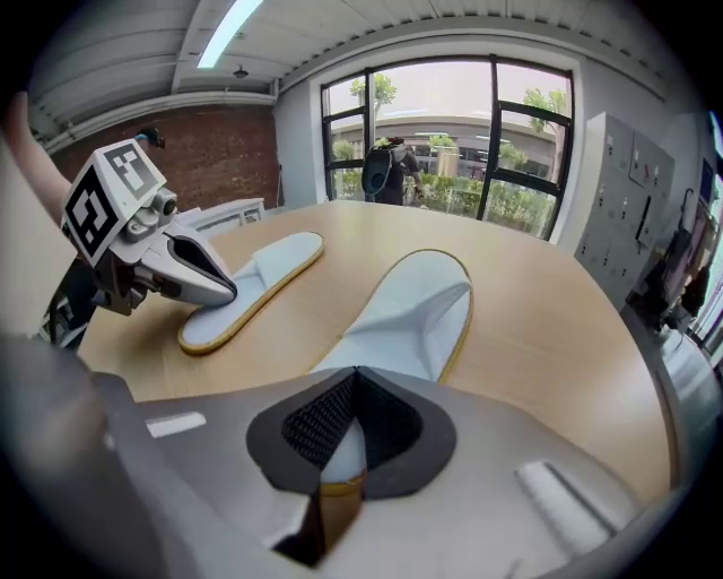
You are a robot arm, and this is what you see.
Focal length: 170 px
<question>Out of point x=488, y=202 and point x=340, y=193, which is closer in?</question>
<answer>Point x=488, y=202 is closest.</answer>
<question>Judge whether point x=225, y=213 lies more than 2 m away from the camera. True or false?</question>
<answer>False</answer>
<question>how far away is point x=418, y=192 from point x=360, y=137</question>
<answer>I'd say 1.23 m.</answer>
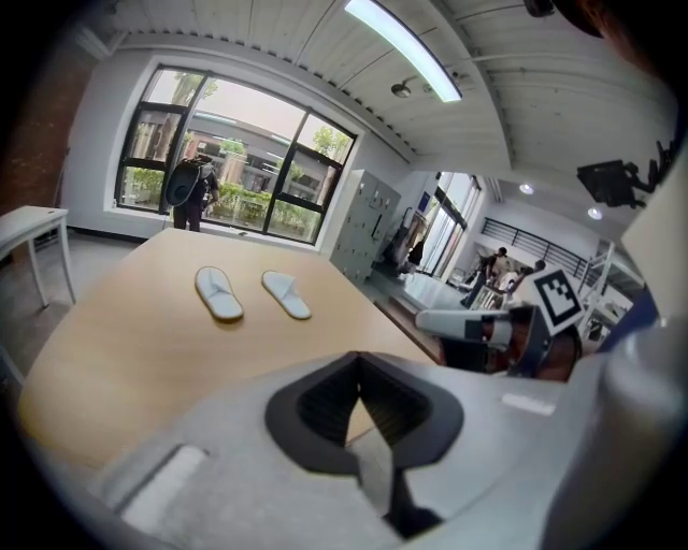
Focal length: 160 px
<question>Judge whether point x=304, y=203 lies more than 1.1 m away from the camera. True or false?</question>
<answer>True</answer>
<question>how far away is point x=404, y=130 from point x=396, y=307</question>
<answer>I'd say 2.88 m.</answer>
